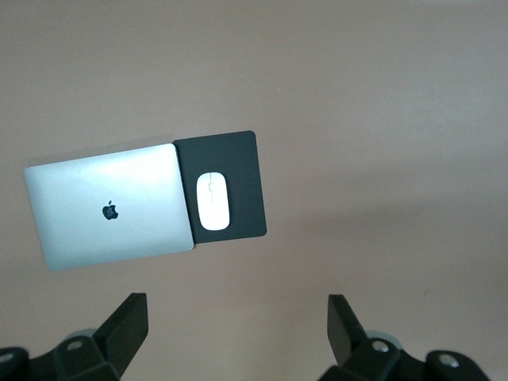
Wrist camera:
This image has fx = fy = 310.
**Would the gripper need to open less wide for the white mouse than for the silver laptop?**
yes

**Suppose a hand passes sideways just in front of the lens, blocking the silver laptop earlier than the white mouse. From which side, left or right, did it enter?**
left

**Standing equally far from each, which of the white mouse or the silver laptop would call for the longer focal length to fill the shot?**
the white mouse

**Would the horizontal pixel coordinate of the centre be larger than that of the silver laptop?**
yes

